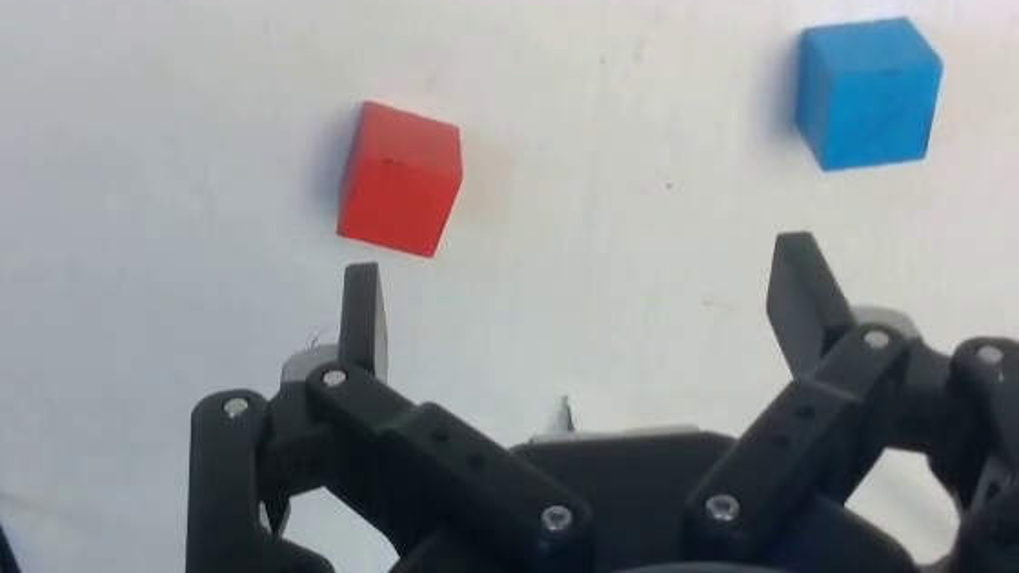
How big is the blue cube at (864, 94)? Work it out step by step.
Real size ≈ 7.7 cm
Opposite edges: (783, 102), (939, 87)
Size in the image = √((939 − 783)² + (102 − 87)²) = 157 px
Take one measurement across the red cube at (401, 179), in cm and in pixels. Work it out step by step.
Real size ≈ 6.6 cm
Opposite edges: (384, 246), (418, 116)
Size in the image = √((418 − 384)² + (246 − 116)²) = 134 px
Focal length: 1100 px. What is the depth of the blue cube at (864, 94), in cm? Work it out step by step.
Depth = focal length × real size / size in the image = 1100 × 7.7 / 157 = 53.9 cm
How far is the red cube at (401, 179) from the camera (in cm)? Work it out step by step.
Depth = focal length × real size / size in the image = 1100 × 6.6 / 134 = 54.2 cm
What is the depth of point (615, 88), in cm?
54.7
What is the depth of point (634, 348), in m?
0.659
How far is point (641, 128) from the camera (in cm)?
56.2
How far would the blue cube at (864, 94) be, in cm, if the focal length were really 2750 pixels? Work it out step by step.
Depth = focal length × real size / size in the image = 2750 × 7.7 / 157 = 134.9 cm
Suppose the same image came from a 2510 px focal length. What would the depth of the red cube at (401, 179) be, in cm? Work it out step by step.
Depth = focal length × real size / size in the image = 2510 × 6.6 / 134 = 123.6 cm
